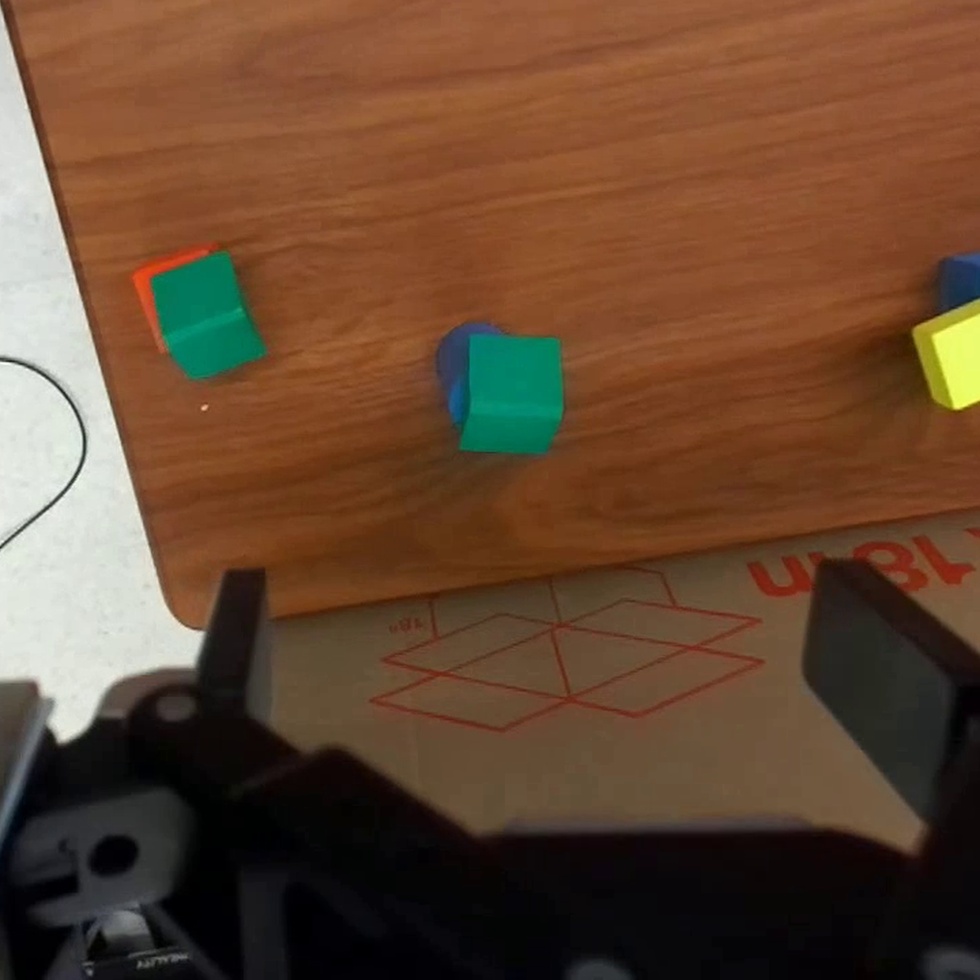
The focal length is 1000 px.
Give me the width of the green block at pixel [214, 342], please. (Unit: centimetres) Probably around 3.1 centimeters.
